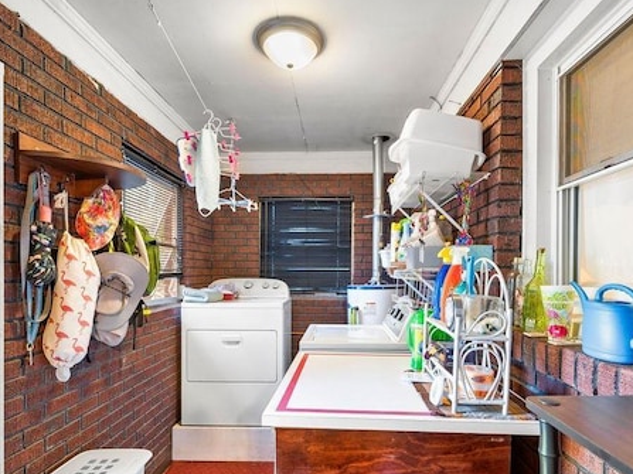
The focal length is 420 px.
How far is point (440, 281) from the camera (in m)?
1.77
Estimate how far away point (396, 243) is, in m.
2.53
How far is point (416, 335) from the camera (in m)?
1.96
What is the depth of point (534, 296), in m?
1.60
